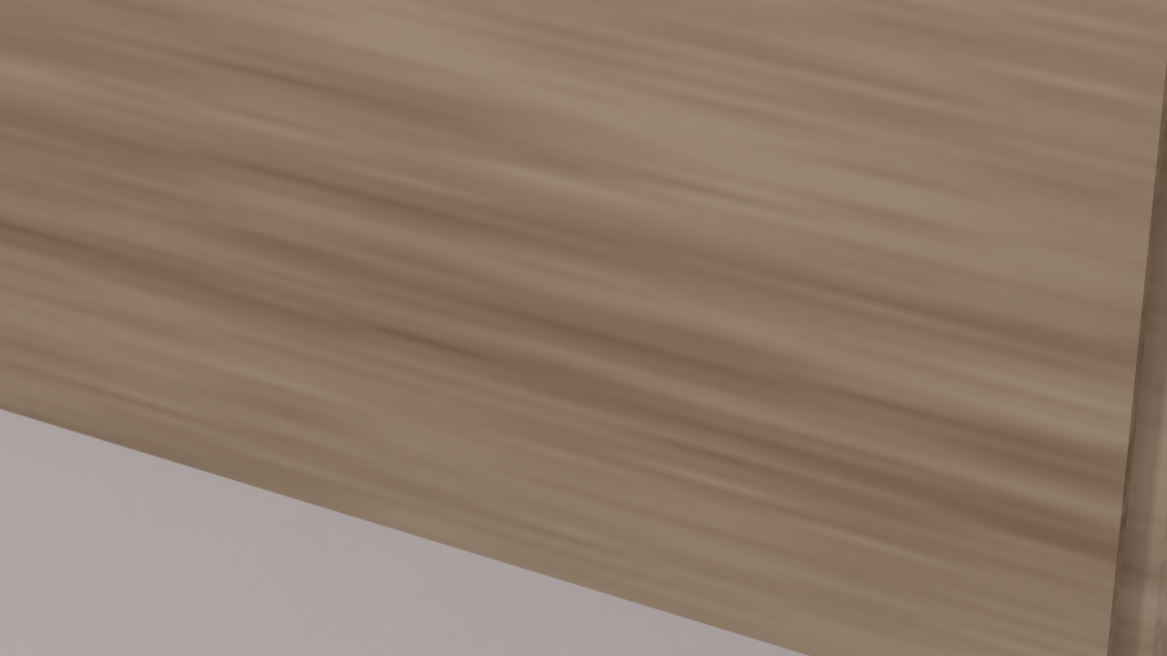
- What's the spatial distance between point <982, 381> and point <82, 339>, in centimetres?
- Around 20.4 centimetres
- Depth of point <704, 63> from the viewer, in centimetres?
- Around 55.8 centimetres
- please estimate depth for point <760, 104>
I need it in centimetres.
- Around 55.6 centimetres
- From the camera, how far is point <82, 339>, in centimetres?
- Around 66.5 centimetres
